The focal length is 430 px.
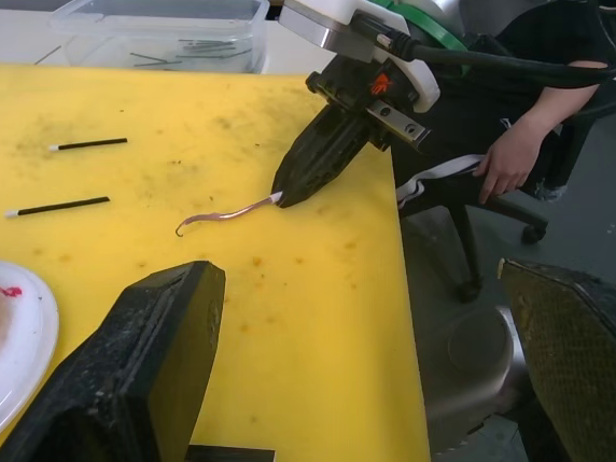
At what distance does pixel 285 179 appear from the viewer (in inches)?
10.56

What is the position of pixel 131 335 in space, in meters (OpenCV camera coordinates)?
(-0.027, 0.016, 0.065)

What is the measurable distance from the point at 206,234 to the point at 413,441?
16.0 centimetres

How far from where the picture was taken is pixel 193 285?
80 millimetres

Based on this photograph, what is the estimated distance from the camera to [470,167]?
87.5 cm

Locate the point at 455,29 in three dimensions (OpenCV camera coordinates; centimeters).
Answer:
(8.6, -11.8, 24.7)

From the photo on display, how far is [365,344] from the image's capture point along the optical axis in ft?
0.663

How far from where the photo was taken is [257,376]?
19.1cm

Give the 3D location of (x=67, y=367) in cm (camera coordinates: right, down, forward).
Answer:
(-3.5, 2.0, 6.1)

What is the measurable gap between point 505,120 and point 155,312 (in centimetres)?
93.2

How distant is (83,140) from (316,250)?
21.0 centimetres

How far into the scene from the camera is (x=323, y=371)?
192 mm

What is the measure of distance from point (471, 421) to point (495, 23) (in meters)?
0.333

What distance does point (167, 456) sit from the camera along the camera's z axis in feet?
0.212

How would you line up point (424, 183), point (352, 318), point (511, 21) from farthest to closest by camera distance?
point (424, 183)
point (511, 21)
point (352, 318)

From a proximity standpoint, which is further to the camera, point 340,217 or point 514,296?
point 340,217

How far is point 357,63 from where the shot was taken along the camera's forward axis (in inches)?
9.45

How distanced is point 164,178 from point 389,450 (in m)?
0.224

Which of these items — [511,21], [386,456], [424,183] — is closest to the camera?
[386,456]

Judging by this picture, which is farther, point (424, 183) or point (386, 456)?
point (424, 183)

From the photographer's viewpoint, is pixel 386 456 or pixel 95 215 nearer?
pixel 386 456

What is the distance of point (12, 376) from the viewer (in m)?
0.178

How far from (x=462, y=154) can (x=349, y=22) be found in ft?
2.471
